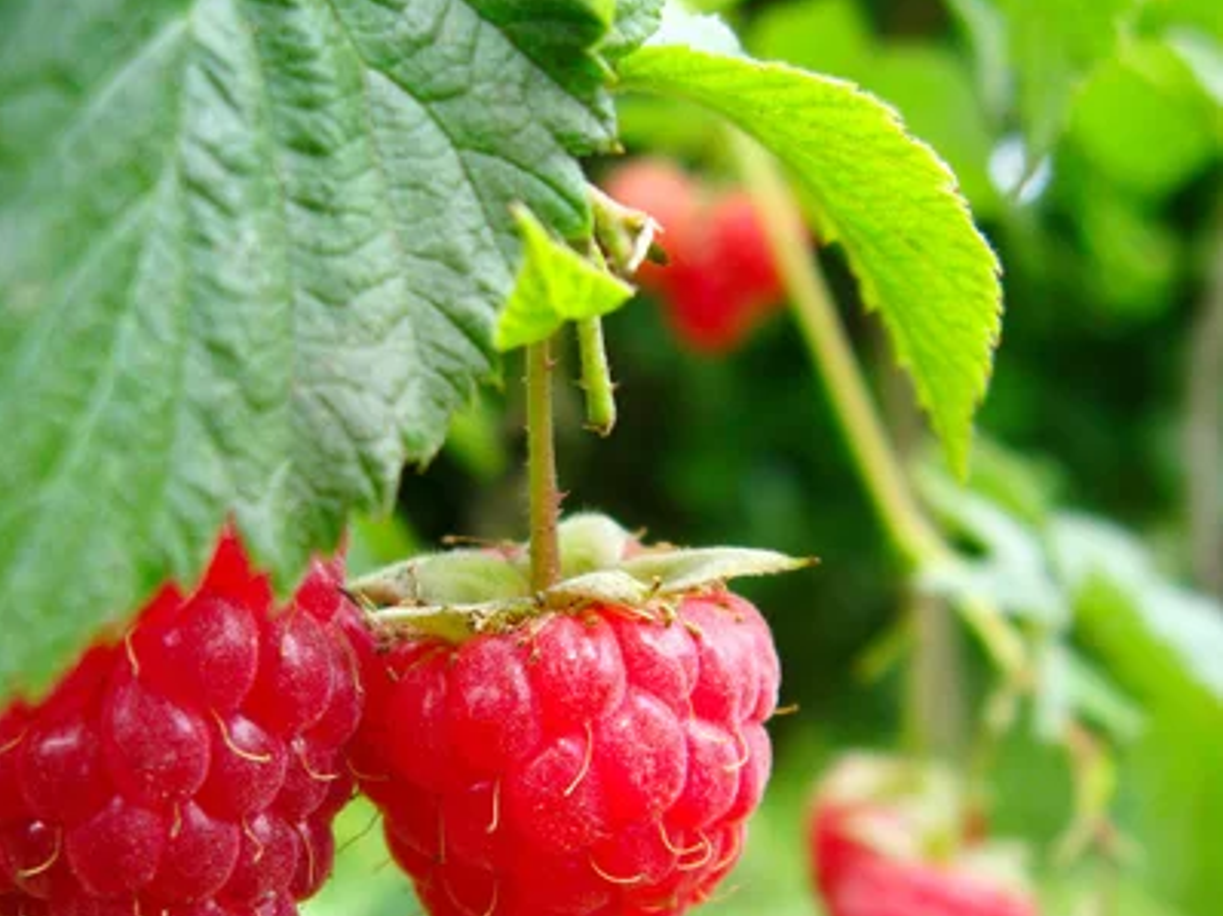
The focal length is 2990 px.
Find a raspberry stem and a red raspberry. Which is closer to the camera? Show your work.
Raspberry stem: pixel (865, 412), depth ≈ 23.1 cm
Red raspberry: pixel (571, 779), depth ≈ 15.3 cm
Comparison: 15.3 < 23.1
Closer to the camera: red raspberry
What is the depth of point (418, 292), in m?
0.14
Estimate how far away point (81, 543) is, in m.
0.13
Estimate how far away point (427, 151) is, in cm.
14.0
